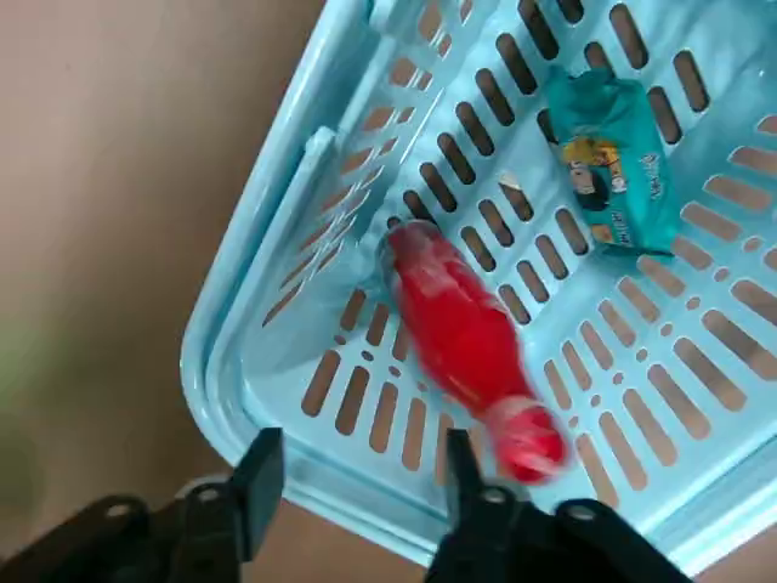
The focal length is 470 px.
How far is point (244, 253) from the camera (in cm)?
14.6
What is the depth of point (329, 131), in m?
0.137
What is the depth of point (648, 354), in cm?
26.1
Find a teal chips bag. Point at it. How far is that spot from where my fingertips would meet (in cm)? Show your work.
Where the fingertips would meet: pixel (365, 451), depth ≈ 15.6 cm
Teal chips bag: pixel (602, 122), depth ≈ 25.5 cm
Forward = object depth − fingertip depth = 25.5 − 15.6 = 9.9 cm
Right of the fingertips ≈ 12.4 cm
Down from the fingertips ≈ -14.7 cm
Straight-line distance = √(forward² + right² + down²) = √(9.9² + 12.4² + (-14.7)²) = 21.6 cm
